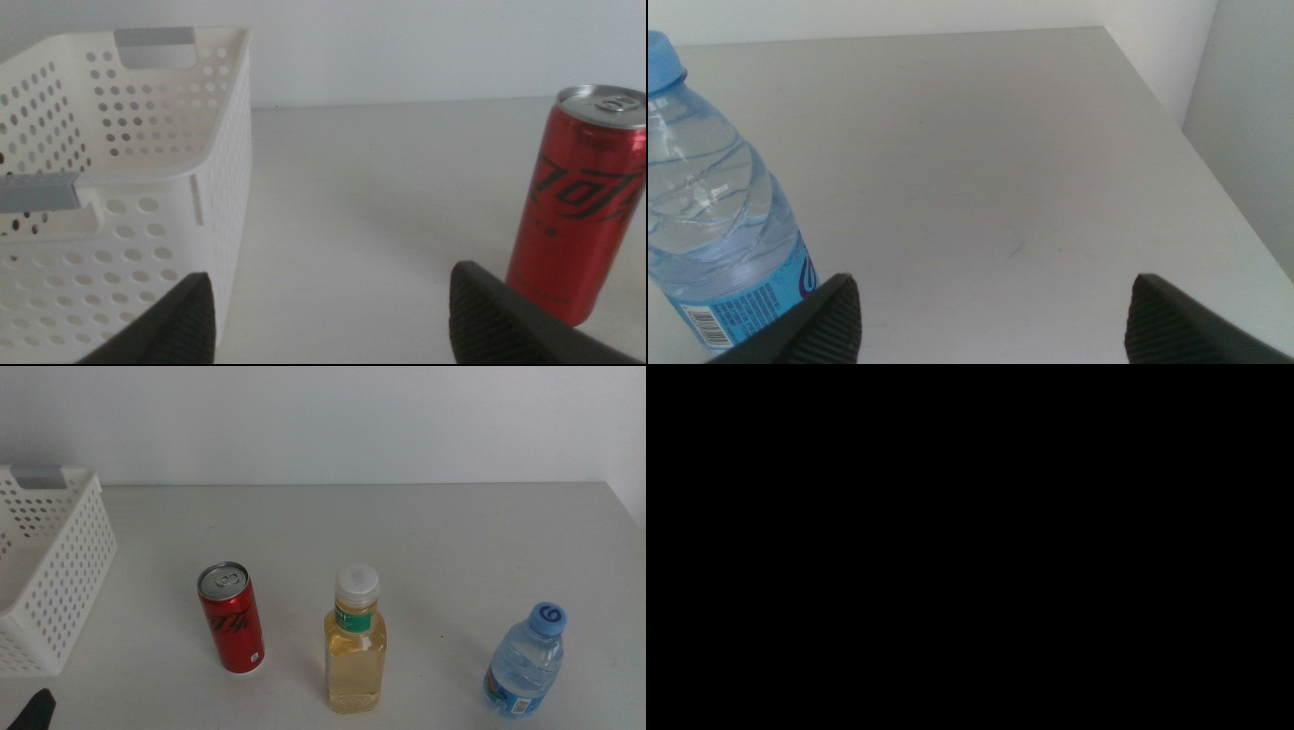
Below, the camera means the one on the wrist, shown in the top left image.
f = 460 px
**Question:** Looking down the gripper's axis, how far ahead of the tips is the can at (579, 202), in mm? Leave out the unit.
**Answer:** 111

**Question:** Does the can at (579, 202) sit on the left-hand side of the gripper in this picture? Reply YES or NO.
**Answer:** NO

